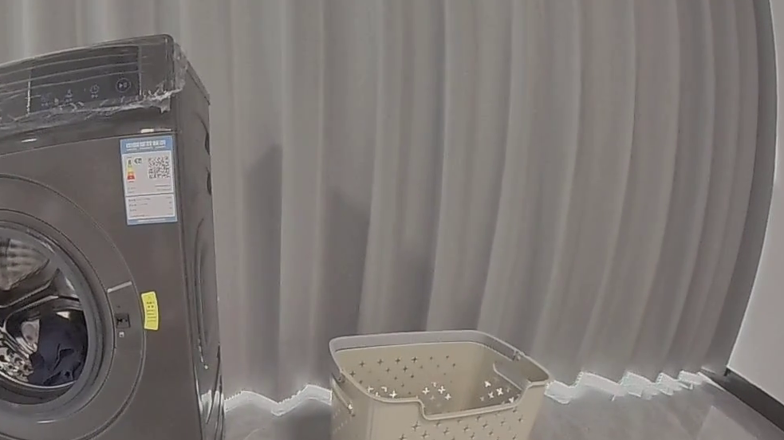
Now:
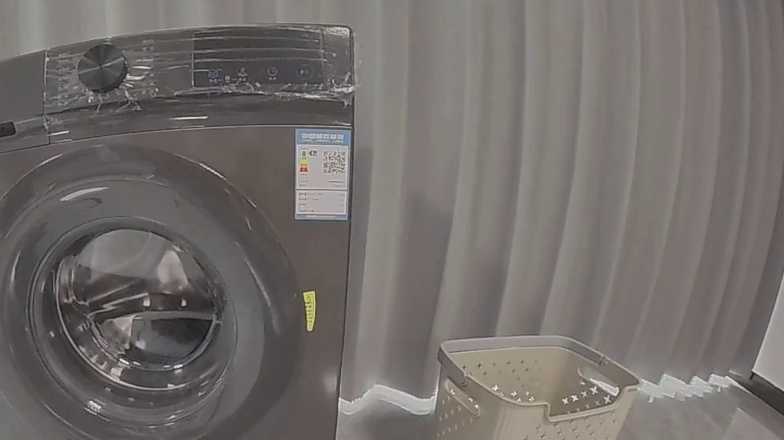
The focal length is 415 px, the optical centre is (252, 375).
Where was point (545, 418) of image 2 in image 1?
[422, 417]
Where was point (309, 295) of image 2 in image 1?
[149, 296]
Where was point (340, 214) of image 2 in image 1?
[170, 216]
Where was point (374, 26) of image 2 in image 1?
[279, 23]
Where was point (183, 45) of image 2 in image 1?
[22, 75]
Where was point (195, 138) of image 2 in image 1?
[35, 157]
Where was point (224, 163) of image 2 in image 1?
[61, 178]
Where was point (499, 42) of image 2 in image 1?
[417, 30]
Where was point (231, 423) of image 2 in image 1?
[101, 419]
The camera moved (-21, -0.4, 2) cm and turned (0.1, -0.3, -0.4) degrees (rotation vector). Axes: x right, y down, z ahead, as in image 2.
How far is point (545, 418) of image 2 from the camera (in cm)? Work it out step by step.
In image 1: (422, 417)
Lens distortion: too large to triangulate
Estimated depth ≈ 58.1 cm
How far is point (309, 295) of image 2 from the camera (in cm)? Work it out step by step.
In image 1: (149, 296)
Lens distortion: small
With the camera's turn undone = (149, 296) rotated by (-0.1, 0.3, 0.4) degrees = (152, 296)
Disparity in x = 152 - 309 = -157 px
Pixels from centre = 152 - 252 = -100 px
Depth = (focal length × move right - pixels from centre × move ahead) / disparity = (415 × (-21) - (-100) × 2) / (-157) = (-8715 - (-200)) / (-157) = -8515 / (-157) = 54.2 cm
